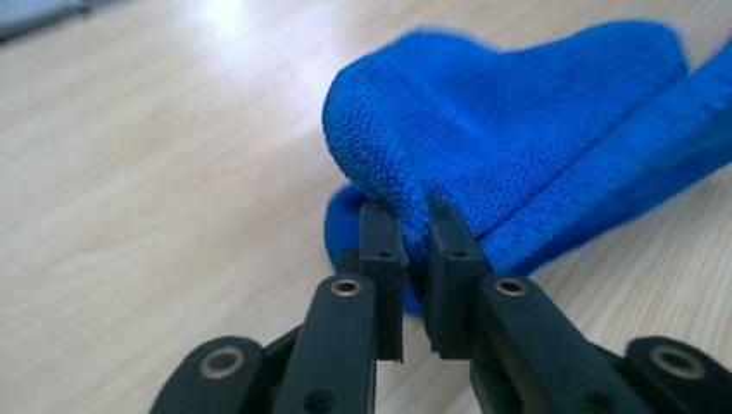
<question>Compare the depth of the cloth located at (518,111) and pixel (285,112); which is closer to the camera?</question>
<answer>The cloth located at (518,111).</answer>
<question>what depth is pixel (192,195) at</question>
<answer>About 18.9 centimetres.</answer>
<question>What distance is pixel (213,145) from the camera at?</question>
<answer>About 21.0 centimetres.</answer>
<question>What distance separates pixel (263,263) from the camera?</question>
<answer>About 16.4 centimetres.</answer>
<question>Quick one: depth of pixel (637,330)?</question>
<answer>About 14.0 centimetres.</answer>
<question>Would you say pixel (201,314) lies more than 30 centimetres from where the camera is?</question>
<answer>No.</answer>
